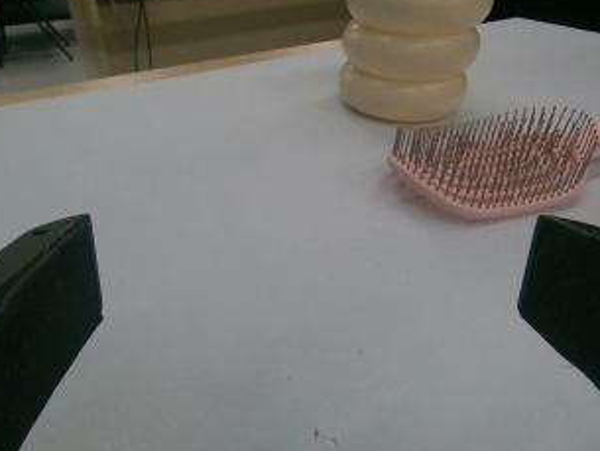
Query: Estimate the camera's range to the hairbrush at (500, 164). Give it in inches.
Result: I'd estimate 10.4 in.
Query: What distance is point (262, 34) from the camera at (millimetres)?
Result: Somewhere near 1663 mm.
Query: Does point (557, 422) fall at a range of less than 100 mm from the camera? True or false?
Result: false
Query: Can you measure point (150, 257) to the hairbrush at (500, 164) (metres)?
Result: ~0.207 m
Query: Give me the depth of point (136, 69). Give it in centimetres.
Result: 147.3 cm.
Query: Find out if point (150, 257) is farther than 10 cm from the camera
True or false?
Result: true
